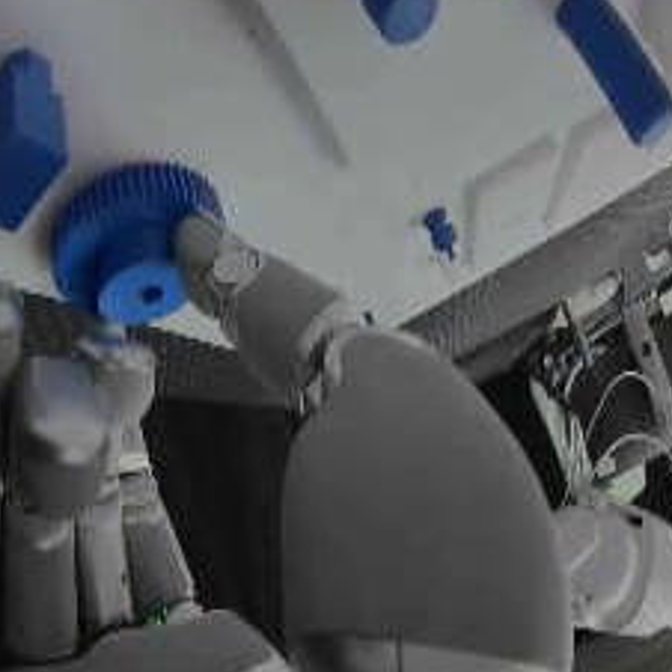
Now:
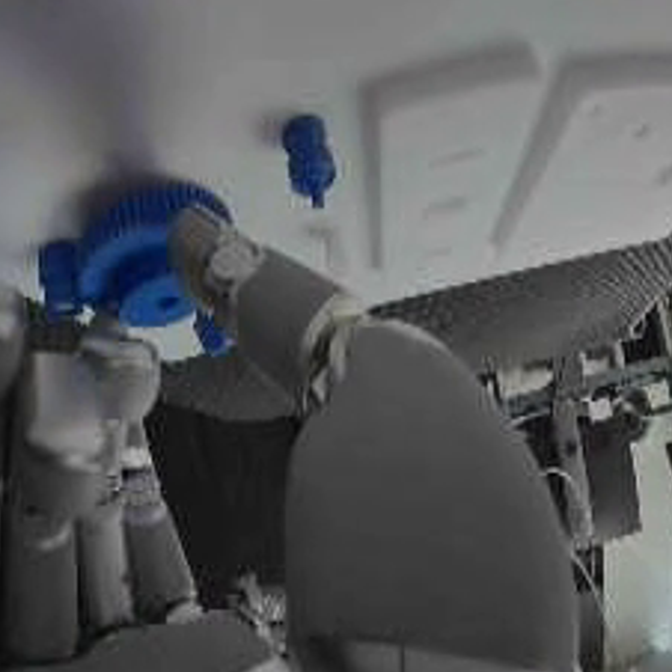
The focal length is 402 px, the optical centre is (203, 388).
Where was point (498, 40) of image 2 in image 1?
[536, 137]
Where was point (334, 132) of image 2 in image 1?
[451, 206]
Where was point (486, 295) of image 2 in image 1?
[544, 250]
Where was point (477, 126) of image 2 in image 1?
[528, 178]
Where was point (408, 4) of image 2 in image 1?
[493, 144]
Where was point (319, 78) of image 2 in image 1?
[447, 187]
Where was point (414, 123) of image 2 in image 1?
[495, 191]
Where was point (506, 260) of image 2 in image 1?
[555, 226]
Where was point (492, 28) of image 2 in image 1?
[533, 134]
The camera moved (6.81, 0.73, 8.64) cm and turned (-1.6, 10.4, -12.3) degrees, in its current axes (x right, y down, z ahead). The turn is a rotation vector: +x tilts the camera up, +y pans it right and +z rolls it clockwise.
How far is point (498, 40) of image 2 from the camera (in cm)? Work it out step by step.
Same point in image 1: (536, 137)
Lens distortion: too large to triangulate
Depth by eye: about 7.2 cm
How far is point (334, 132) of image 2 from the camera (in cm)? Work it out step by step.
Same point in image 1: (451, 206)
Lens distortion: too large to triangulate
Depth by eye: about 10.9 cm
